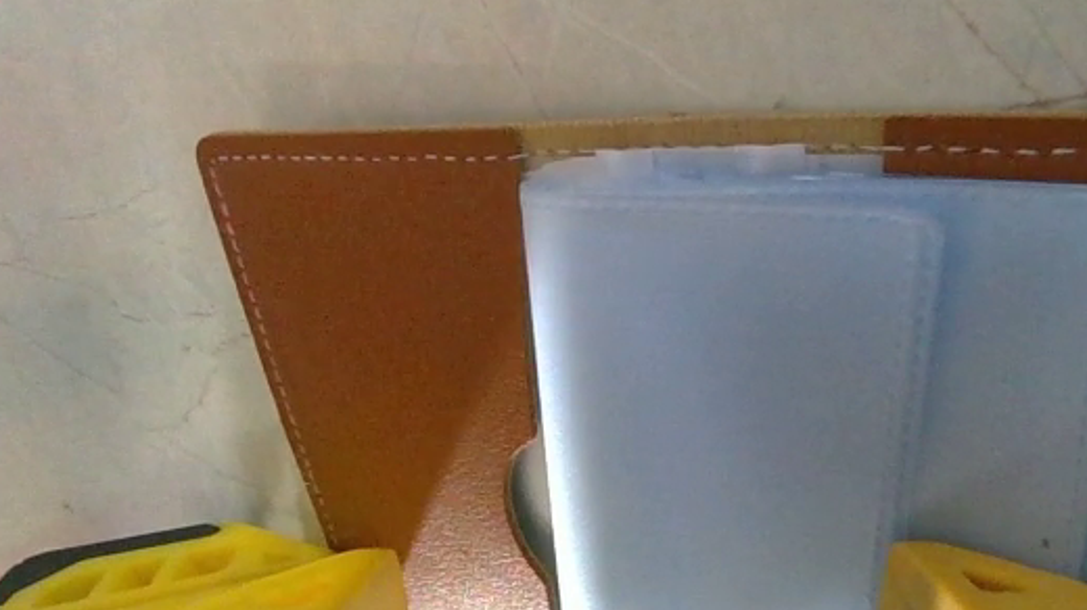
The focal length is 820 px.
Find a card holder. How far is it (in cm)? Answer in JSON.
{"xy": [732, 343], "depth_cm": 9.3}
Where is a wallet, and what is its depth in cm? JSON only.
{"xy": [375, 247], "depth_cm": 11.5}
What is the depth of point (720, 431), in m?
0.096
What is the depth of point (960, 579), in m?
0.079
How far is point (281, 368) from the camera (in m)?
0.136
